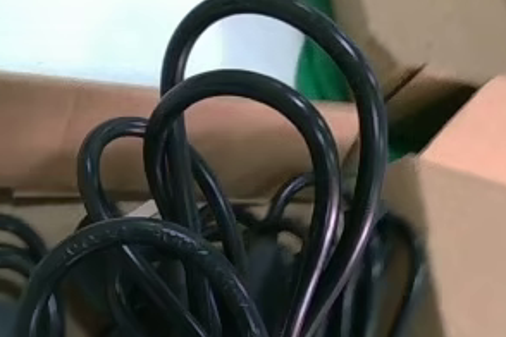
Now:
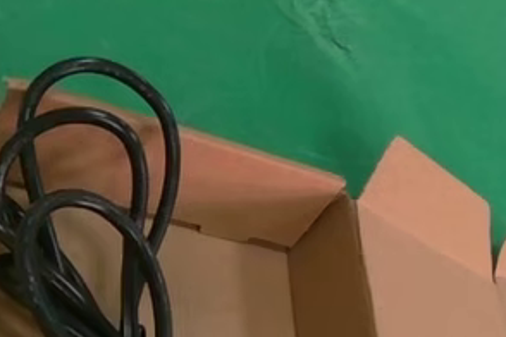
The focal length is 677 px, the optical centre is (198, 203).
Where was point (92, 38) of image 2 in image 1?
out of view
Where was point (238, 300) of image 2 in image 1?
out of view
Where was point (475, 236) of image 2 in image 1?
out of view
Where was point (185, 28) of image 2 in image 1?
out of view
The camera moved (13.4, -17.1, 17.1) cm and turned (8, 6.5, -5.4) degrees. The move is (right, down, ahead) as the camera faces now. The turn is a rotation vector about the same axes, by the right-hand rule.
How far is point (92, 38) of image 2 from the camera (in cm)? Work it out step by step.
Same point in image 1: out of view, so can't triangulate
Depth ≈ 37.2 cm
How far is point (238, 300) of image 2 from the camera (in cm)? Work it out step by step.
Same point in image 1: out of view, so can't triangulate
Depth ≈ 34.0 cm
